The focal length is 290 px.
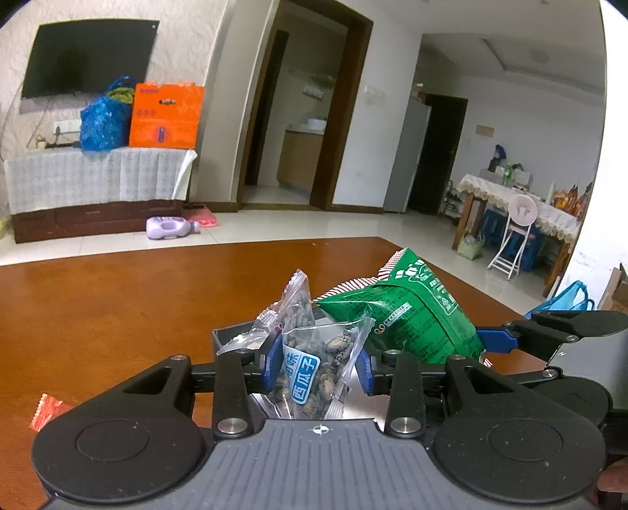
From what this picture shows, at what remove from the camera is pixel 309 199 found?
302.9 centimetres

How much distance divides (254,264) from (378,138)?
9.479ft

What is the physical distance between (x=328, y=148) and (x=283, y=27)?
6.106 feet

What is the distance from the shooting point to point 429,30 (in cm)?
240.2

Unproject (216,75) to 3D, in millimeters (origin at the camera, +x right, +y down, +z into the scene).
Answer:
(-754, -1408, 1659)

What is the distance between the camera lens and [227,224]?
1.939m

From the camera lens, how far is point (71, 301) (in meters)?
0.235

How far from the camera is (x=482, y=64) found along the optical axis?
9.690 feet

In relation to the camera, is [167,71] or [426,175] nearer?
[167,71]

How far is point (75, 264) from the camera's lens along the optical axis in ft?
0.973

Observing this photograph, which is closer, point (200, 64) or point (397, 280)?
point (397, 280)

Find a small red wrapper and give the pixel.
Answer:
[47, 410]

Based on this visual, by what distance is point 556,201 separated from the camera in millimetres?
1890

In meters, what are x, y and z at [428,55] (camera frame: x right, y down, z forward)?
(1.679, -3.384, 3.453)

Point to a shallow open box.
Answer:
(228, 334)

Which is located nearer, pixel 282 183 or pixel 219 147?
pixel 219 147

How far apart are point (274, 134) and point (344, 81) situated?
1.257 metres

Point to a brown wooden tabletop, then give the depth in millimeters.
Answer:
(117,306), 256 millimeters

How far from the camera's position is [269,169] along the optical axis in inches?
139.79

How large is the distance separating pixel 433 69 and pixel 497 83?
1199 mm
